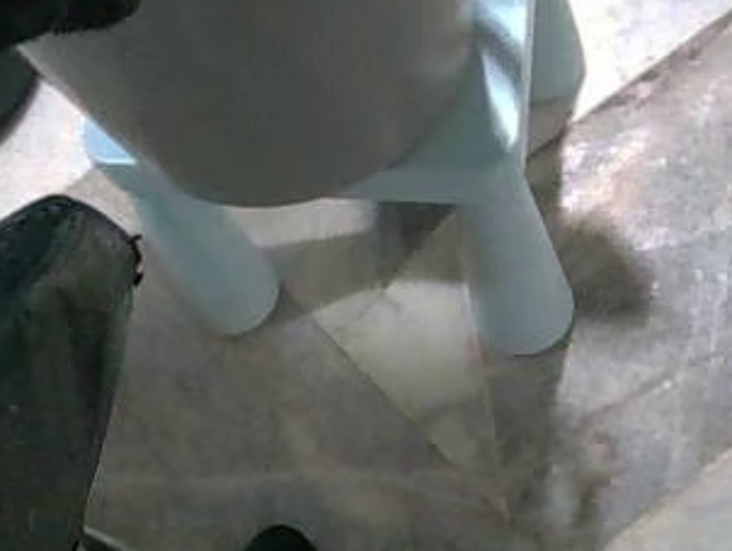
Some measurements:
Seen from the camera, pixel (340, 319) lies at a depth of 85.9 centimeters.
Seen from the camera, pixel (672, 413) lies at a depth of 76.9 centimeters.
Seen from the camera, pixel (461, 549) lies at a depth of 76.7 centimeters.
